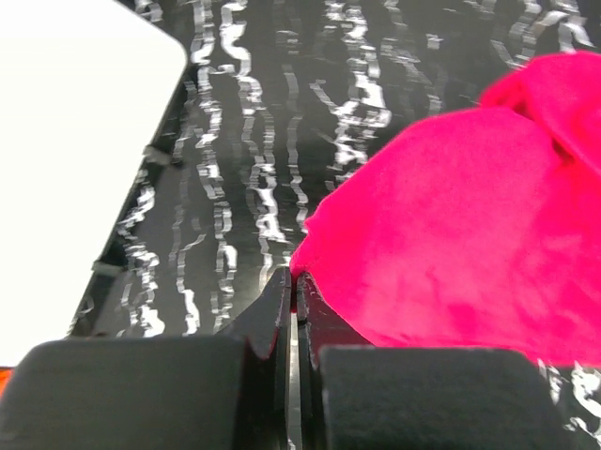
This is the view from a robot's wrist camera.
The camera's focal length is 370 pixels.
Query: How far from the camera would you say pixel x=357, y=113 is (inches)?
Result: 15.8 inches from the camera.
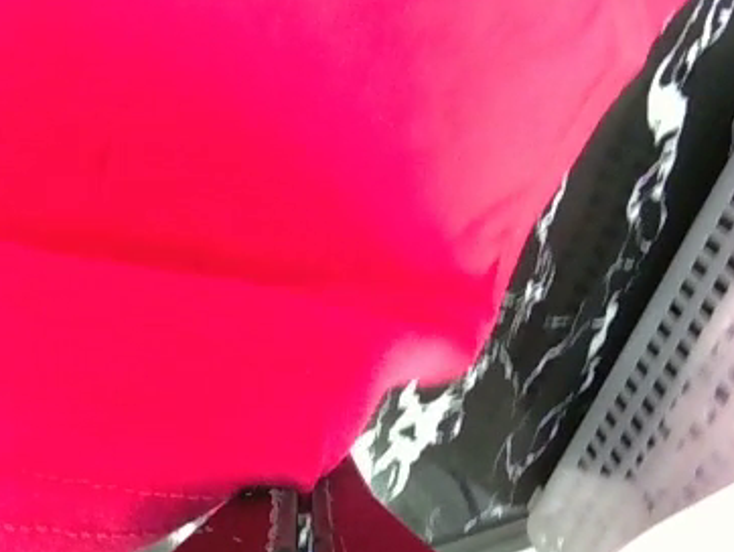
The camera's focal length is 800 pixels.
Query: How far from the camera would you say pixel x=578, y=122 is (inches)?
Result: 10.4 inches from the camera.
